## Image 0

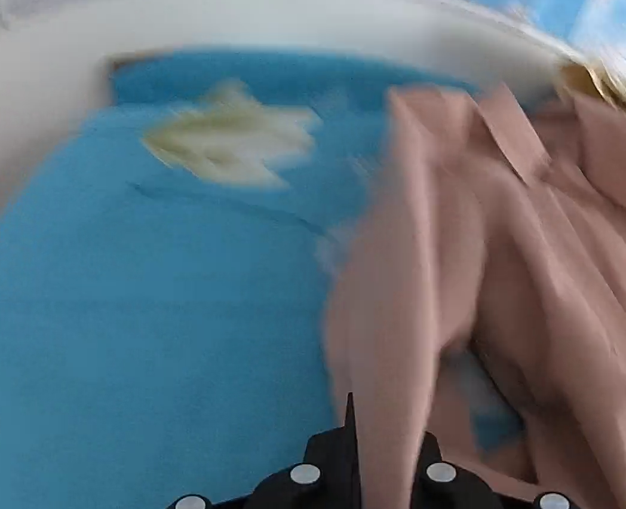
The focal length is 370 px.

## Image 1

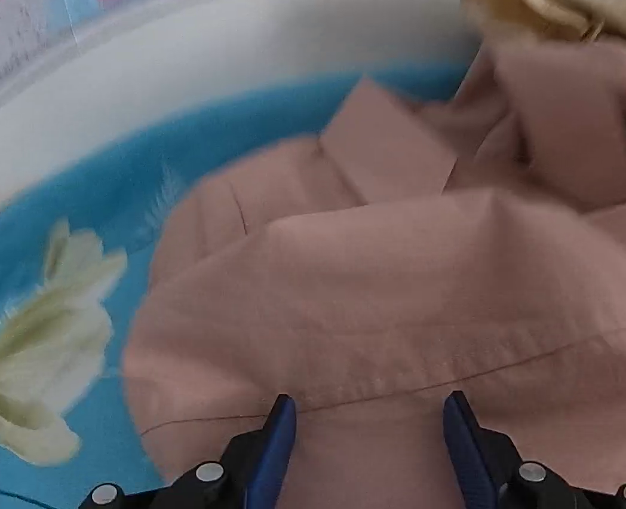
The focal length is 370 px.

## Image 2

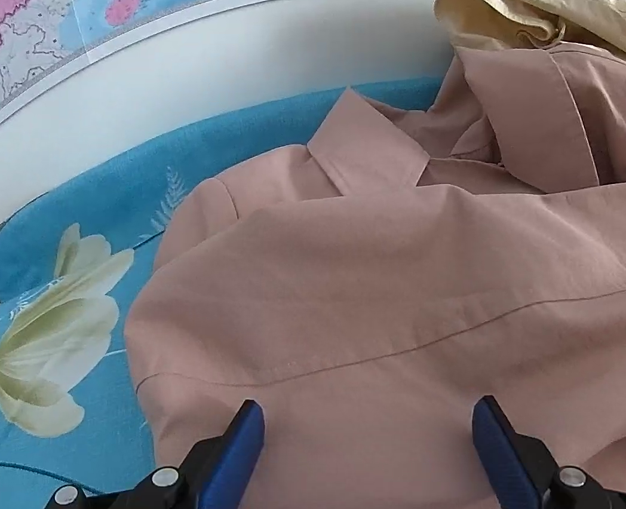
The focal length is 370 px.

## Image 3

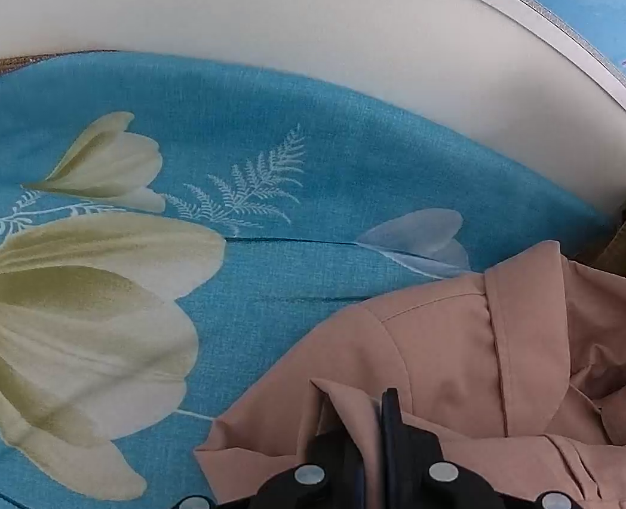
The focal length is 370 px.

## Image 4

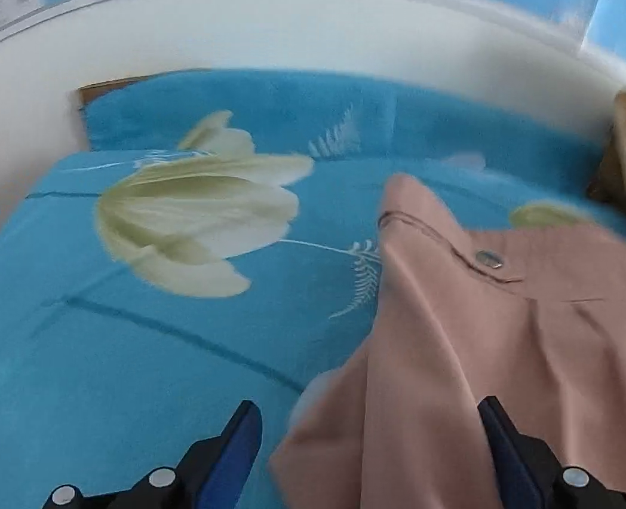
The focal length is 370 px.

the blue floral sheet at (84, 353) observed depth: 16 cm
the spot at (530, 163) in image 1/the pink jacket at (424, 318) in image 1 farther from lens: the spot at (530, 163) in image 1
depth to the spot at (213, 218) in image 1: 17 cm
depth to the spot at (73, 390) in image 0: 14 cm
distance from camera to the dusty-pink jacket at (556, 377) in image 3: 18 cm
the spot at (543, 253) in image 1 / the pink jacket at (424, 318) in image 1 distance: 4 cm
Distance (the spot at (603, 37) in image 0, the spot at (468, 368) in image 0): 51 cm
